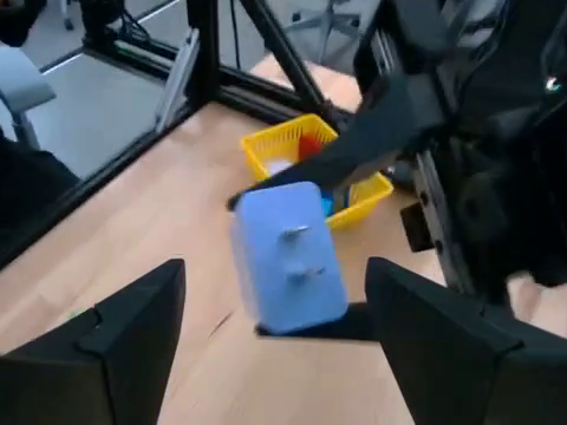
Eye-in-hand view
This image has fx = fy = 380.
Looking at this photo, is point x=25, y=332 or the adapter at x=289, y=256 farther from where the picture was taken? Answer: point x=25, y=332
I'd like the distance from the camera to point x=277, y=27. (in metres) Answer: 0.472 metres
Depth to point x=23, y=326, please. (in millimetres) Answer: 344 millimetres
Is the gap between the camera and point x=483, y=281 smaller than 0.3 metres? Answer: yes
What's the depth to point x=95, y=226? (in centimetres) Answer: 42.5 centimetres
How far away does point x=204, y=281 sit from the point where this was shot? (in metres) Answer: 0.396 metres
